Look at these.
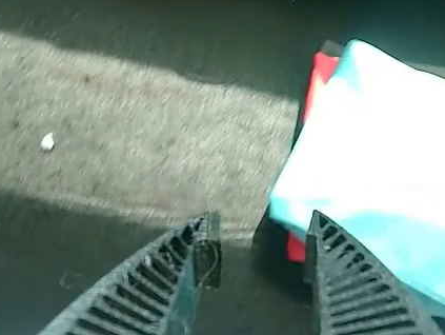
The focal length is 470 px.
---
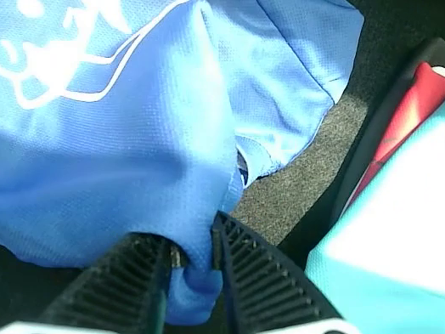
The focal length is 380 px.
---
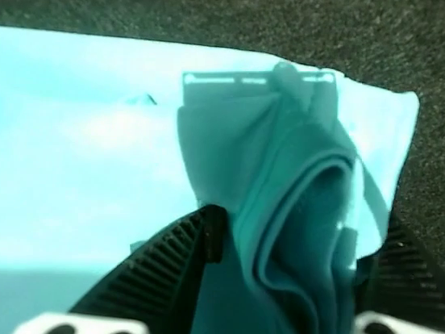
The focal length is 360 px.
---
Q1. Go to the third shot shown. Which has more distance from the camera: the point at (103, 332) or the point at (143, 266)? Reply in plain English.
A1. Comparing the point at (143, 266) with the point at (103, 332), the object at greater depth is the point at (143, 266).

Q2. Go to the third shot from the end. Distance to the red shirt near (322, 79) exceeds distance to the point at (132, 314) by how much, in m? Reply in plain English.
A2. From the camera, the red shirt near (322, 79) is more distant than the point at (132, 314) by 0.23 metres.

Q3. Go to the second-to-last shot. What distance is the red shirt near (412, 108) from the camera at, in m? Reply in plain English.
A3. The range from the camera to the red shirt near (412, 108) is 0.20 metres.

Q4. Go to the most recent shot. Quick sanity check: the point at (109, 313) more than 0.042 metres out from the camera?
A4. Yes

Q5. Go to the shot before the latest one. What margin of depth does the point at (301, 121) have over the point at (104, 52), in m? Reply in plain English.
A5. The point at (301, 121) is farther from the camera than the point at (104, 52) by 0.03 metres.

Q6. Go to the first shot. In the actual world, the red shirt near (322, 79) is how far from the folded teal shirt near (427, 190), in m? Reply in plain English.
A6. From the red shirt near (322, 79) to the folded teal shirt near (427, 190) it is 0.10 metres.

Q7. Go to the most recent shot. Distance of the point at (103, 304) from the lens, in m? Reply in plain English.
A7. Relative to the camera, the point at (103, 304) sits at a depth of 0.09 metres.

